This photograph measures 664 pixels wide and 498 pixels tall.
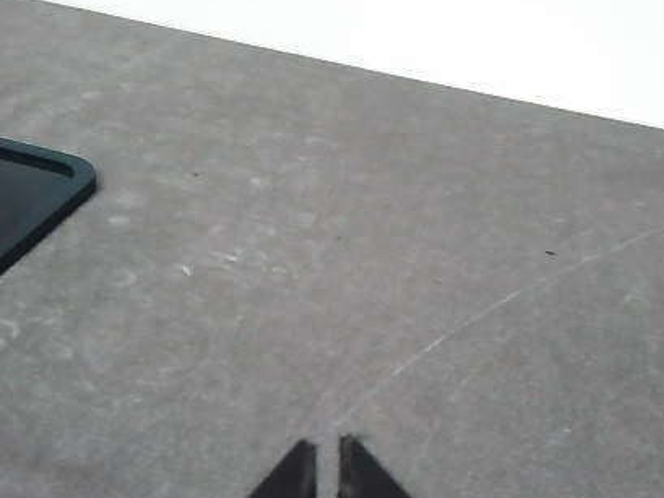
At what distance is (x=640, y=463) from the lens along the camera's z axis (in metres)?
0.304

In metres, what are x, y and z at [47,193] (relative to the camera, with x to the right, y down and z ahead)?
(-0.157, -0.030, 0.409)

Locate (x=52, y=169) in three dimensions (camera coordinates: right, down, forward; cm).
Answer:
(-16.4, -4.6, 43.3)

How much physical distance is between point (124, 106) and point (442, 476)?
38.0cm

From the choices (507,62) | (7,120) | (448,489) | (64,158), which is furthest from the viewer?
(507,62)

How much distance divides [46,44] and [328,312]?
0.415 meters

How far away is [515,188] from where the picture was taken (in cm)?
52.7

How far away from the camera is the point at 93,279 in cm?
35.3

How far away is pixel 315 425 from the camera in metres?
0.292

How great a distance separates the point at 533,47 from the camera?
27.19 inches

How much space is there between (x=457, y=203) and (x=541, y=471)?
23.3cm

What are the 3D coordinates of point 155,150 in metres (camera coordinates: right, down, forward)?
(-0.117, -0.065, 0.489)

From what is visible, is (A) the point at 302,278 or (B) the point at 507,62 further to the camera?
(B) the point at 507,62

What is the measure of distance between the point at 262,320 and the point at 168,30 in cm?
46.7

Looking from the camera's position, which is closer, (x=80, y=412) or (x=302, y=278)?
(x=80, y=412)

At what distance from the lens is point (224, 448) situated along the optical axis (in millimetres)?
274

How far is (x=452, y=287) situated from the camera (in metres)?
0.399

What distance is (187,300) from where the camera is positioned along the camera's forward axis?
13.79 inches

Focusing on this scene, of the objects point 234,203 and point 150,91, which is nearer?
point 234,203

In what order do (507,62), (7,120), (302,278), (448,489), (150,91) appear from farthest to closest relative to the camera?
(507,62) > (150,91) > (7,120) > (302,278) > (448,489)

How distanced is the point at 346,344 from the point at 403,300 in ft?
0.173

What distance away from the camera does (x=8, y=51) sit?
0.601m

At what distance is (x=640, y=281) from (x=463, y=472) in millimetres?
215
